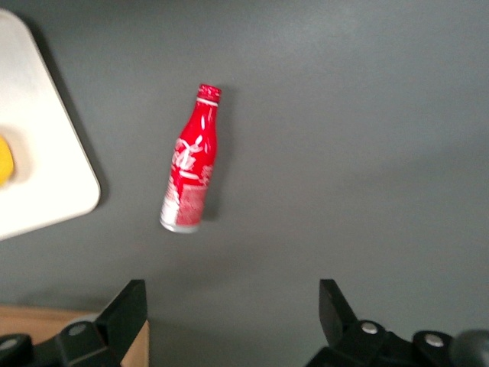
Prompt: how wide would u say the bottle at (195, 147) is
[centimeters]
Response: About 5.0 centimeters across.

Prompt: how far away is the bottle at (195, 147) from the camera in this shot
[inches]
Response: Estimated at 13.8 inches.

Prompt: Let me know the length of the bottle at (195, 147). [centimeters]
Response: Around 18.7 centimeters long.

